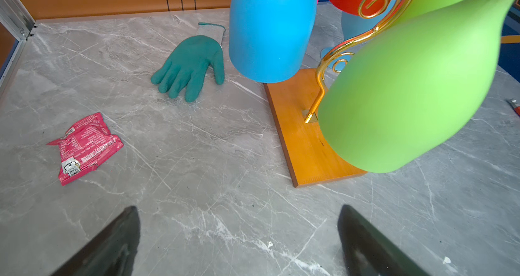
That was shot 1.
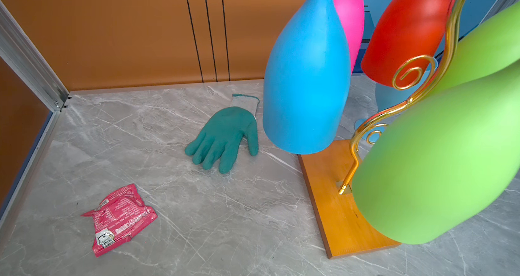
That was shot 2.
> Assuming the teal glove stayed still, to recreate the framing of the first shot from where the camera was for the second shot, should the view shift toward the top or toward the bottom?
Toward the bottom
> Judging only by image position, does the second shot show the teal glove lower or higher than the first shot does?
Lower
